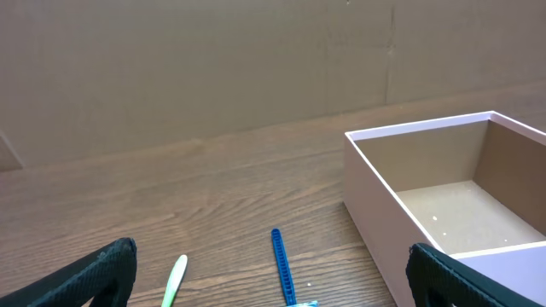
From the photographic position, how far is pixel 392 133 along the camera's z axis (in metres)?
0.33

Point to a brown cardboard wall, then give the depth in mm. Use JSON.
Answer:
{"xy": [255, 59], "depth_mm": 549}

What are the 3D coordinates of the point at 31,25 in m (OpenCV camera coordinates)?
(-0.402, -0.215, 0.456)

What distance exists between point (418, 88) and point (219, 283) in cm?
61.2

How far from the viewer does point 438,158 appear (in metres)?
0.35

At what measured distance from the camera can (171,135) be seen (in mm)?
594

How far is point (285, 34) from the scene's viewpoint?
53.7 cm

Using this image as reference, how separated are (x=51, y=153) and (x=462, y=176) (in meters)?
0.74

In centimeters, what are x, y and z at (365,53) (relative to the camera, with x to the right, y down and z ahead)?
(19.4, -21.5, 58.6)

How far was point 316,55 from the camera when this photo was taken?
56.8cm

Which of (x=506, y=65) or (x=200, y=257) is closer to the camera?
(x=200, y=257)

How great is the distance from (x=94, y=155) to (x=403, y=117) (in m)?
0.66

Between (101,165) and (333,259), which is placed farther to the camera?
(101,165)

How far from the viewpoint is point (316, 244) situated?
1.031 feet

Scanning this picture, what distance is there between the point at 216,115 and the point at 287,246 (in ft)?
1.18

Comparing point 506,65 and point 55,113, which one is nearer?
point 55,113

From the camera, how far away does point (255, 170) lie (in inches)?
18.45

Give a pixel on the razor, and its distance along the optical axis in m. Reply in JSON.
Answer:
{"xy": [280, 261], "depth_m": 0.292}

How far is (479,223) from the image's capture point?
313 millimetres
